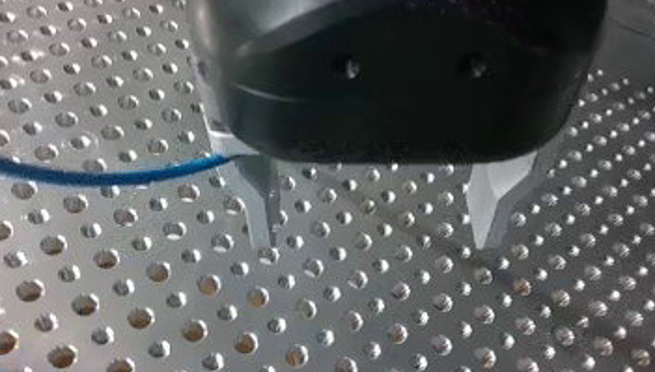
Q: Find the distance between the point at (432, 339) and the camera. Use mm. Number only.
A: 236
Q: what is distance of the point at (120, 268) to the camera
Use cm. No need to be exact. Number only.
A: 22
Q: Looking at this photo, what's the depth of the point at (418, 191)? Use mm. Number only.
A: 283
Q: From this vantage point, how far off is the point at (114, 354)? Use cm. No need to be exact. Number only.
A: 20
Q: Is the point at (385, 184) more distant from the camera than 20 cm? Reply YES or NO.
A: YES.
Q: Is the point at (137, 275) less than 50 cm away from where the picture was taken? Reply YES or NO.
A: YES.
